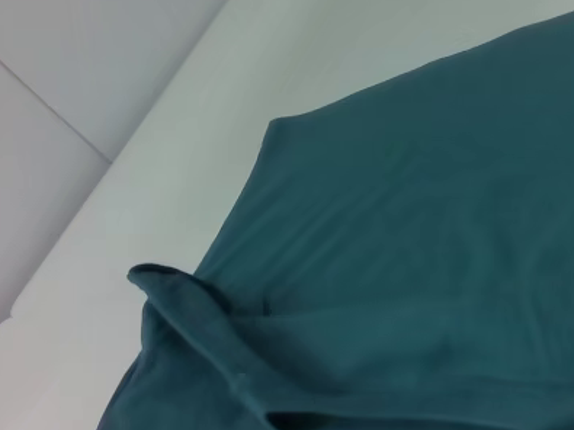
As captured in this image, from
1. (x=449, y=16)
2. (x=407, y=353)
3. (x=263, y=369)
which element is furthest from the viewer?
(x=449, y=16)

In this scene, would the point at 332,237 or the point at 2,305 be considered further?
the point at 2,305

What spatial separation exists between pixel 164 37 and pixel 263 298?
0.612m

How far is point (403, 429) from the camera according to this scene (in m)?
0.409

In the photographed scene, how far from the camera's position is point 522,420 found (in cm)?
36.2

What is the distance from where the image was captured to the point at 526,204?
1.496 feet

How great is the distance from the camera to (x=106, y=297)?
77.1 centimetres

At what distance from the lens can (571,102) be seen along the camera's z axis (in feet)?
1.603

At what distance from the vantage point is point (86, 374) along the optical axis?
0.694 metres

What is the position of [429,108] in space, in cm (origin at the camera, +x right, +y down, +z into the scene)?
(9.8, -7.4, 59.8)

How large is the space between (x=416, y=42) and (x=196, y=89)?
0.375m

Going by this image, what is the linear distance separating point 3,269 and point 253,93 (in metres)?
0.324

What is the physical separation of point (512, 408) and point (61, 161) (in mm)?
731

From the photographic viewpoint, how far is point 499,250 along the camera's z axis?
447 millimetres

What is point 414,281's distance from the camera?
1.570 feet

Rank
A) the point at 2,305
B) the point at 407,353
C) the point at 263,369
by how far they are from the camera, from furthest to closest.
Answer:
the point at 2,305 → the point at 263,369 → the point at 407,353

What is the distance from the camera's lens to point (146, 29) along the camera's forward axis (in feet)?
3.567

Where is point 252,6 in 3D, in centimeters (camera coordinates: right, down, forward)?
(-4.3, -25.8, 108.3)

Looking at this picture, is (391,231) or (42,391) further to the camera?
(42,391)

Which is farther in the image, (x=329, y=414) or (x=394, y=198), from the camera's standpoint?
(x=394, y=198)

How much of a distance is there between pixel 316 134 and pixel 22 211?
409mm

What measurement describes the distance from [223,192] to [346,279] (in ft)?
0.814

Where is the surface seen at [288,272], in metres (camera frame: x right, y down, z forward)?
(0.001, 0.037, 0.578)
